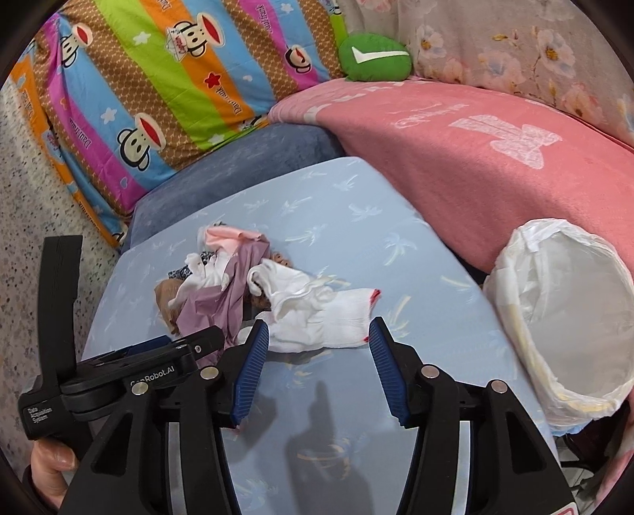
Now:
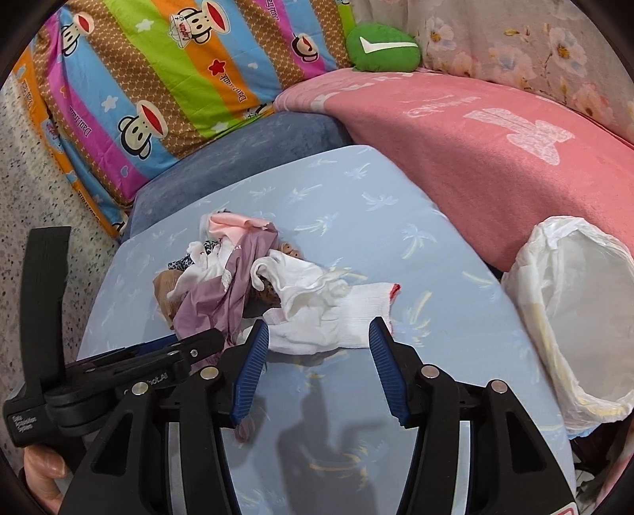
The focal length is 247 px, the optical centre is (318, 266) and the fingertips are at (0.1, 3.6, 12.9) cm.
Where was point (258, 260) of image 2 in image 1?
[252, 267]
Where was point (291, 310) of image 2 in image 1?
[279, 313]
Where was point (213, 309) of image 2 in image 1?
[213, 310]
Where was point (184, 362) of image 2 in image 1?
[192, 355]
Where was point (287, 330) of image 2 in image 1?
[276, 330]
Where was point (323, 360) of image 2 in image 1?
[310, 359]
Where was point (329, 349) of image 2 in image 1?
[314, 348]
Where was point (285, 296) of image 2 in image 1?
[274, 301]
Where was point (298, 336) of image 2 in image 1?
[286, 336]
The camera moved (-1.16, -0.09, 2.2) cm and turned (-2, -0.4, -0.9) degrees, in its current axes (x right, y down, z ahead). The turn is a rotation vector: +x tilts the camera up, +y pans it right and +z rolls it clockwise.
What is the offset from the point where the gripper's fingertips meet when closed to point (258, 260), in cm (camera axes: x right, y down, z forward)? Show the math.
Same point in image 1: (252, 267)
Lens distortion: small
With the camera's turn undone = (252, 267) rotated by (2, 0.4, 0.9) degrees = (254, 257)
Parallax in x = 254 - 258 = -4 px, too small to triangulate
Depth: about 21.7 cm
Right of the camera = (x - centre x) * depth / focal length = (258 - 318) * 21.7 / 247 = -5.3 cm
Down from the camera = (y - centre y) * depth / focal length = (260 - 266) * 21.7 / 247 = -0.5 cm
From the fingertips = (right, down, depth) - fingertips = (-5.3, -0.5, 21.7) - (0.1, 3.6, 12.9) = (-5.4, -4.1, 8.8) cm
Between the fingers? no
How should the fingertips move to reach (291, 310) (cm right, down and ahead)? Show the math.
Same point in image 1: (279, 313)
Lens distortion: small
With the camera's turn undone = (279, 313) rotated by (2, 0.4, 0.9) degrees = (280, 303)
Parallax in x = 280 - 291 = -11 px
Pixels from centre = 280 - 318 = -38 px
Depth = (focal length * move right - pixels from centre * move ahead) / parallax = (247 * (-1.16) - (-38) * 2.2) / (-11) = (-286.52 - (-83.6)) / (-11) = -202.92 / (-11) = 18.4 cm
Right of the camera = (x - centre x) * depth / focal length = (291 - 318) * 18.4 / 247 = -2.0 cm
Down from the camera = (y - centre y) * depth / focal length = (310 - 266) * 18.4 / 247 = 3.3 cm
From the fingertips = (right, down, depth) - fingertips = (-2.0, 3.3, 18.4) - (0.1, 3.6, 12.9) = (-2.1, -0.3, 5.5) cm
Between the fingers? no
